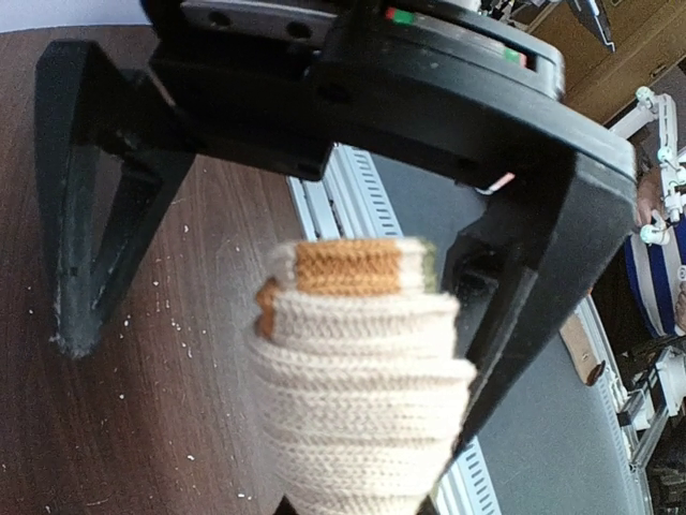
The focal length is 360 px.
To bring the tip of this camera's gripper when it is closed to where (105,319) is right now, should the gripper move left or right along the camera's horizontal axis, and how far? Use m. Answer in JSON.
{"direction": "left", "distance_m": 0.071}

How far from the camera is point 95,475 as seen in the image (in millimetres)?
196

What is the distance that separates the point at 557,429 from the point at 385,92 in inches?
21.14

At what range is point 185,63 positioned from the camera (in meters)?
0.075

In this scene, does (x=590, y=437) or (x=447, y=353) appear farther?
(x=590, y=437)

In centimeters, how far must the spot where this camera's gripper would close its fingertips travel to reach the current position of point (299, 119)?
9.6

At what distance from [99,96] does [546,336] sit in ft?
0.365

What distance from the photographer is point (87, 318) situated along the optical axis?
3.01 inches

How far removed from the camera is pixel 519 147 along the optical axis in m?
0.067

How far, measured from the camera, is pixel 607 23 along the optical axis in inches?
15.26

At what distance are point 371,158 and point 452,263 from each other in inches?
15.64

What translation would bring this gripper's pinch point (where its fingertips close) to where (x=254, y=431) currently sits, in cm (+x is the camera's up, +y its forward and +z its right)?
(-8.3, 17.9, -8.2)

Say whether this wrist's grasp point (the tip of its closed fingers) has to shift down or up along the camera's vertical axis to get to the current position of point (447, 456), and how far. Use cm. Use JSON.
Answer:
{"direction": "up", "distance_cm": 1.9}

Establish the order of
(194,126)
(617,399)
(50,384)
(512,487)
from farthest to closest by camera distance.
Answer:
1. (617,399)
2. (512,487)
3. (50,384)
4. (194,126)

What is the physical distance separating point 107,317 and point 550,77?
0.128 metres

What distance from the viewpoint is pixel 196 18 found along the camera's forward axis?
0.067 meters

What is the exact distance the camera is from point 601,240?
0.202 feet

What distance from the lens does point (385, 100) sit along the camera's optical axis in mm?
66

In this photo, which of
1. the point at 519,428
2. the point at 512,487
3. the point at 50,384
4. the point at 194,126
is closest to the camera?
the point at 194,126

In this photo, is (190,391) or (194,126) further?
(190,391)

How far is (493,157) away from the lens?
0.074 meters

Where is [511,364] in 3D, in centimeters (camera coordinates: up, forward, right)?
(-2.0, 6.9, 3.3)

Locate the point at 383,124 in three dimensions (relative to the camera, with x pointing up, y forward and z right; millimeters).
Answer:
(31, 74, 7)

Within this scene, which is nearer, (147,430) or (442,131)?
(442,131)

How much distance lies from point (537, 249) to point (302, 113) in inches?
2.67

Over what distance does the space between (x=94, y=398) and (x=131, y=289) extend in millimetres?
99

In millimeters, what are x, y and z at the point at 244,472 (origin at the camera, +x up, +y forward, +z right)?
(-166, 253, -87)
